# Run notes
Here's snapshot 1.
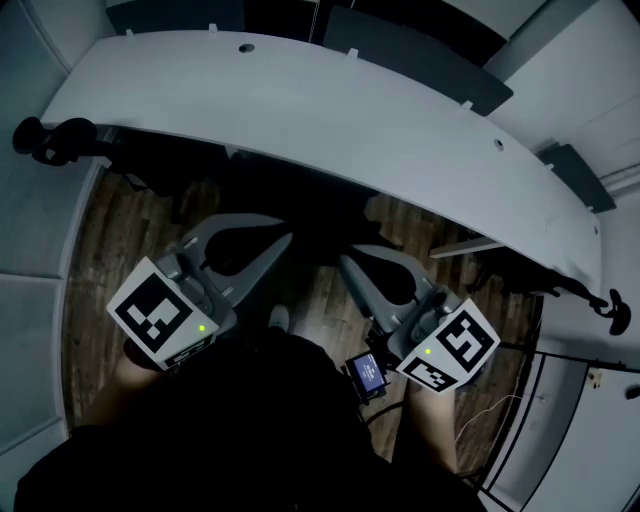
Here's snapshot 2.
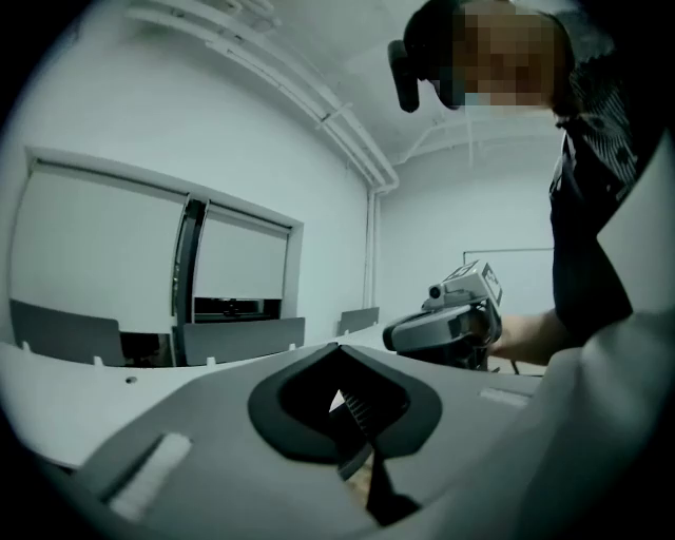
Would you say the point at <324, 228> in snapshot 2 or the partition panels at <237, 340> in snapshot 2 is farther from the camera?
point at <324, 228> in snapshot 2
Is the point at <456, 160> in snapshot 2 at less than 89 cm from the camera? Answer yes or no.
no
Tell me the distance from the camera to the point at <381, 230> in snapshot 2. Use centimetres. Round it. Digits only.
238
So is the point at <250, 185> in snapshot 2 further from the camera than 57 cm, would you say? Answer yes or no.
yes
